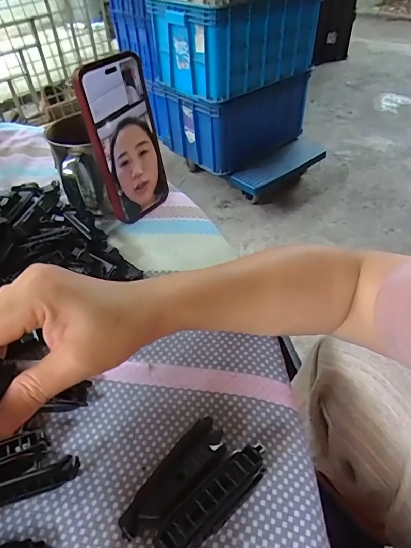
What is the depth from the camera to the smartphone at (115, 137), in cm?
40.0
